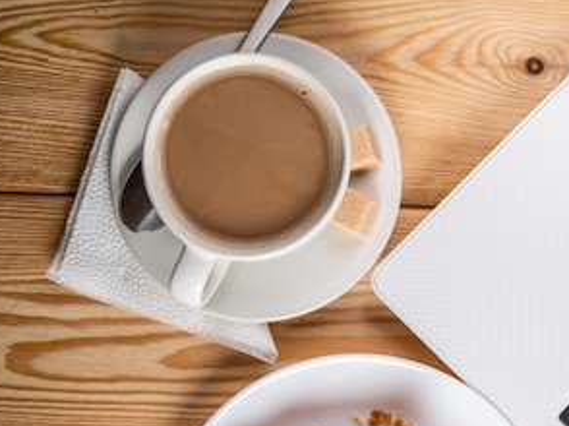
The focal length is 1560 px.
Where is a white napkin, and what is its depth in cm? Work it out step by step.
Location: (117, 264)
Endpoints: (82, 179), (264, 361)
Size in pixels = √((264 − 82)² + (361 − 179)²) = 257 px
Real size ≈ 13.7 cm
Depth = focal length × real size / size in pixels = 1560 × 13.7 / 257 = 83.2 cm
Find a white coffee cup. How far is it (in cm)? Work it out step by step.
Location: (242, 165)
Endpoints: (186, 303), (287, 60)
Size in pixels = √((287 − 186)² + (303 − 60)²) = 263 px
Real size ≈ 13.4 cm
Depth = focal length × real size / size in pixels = 1560 × 13.4 / 263 = 79.5 cm
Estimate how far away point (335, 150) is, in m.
0.80
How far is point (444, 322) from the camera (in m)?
0.77
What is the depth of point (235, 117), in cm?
79.5
